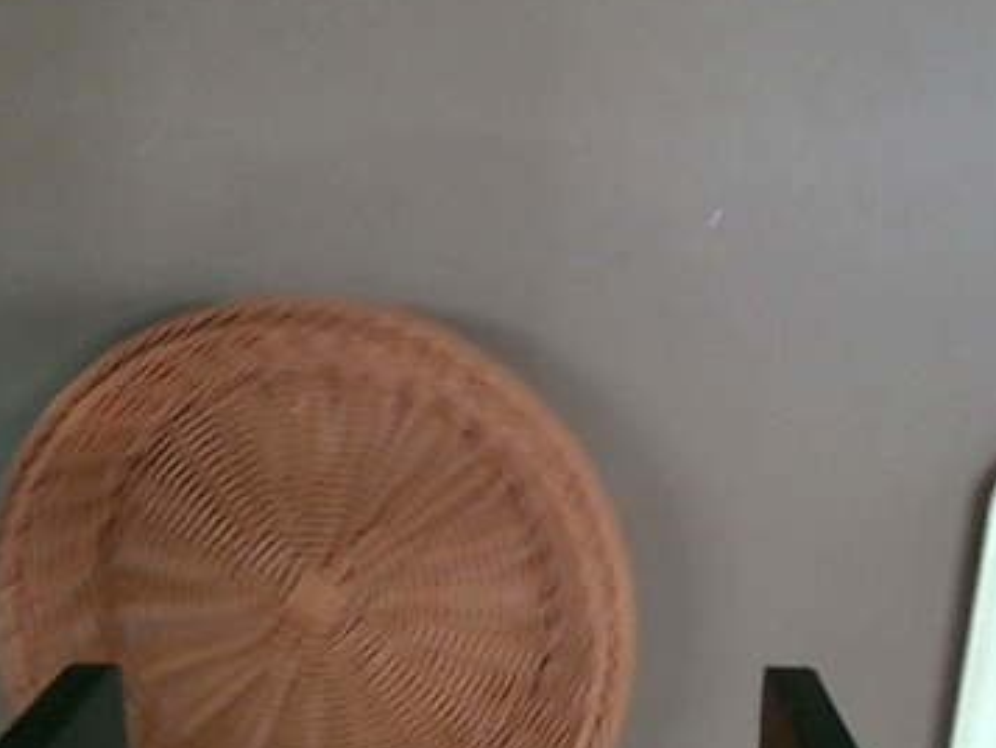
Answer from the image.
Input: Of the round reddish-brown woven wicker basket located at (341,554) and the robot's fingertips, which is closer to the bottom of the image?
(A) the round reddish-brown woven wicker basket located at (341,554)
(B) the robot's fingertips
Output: B
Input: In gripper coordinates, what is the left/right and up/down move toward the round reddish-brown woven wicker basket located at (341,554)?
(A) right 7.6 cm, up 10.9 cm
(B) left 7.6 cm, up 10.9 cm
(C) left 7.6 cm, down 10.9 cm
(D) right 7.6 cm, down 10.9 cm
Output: C
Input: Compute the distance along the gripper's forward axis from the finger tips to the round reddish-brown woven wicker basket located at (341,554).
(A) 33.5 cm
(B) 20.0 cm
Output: A
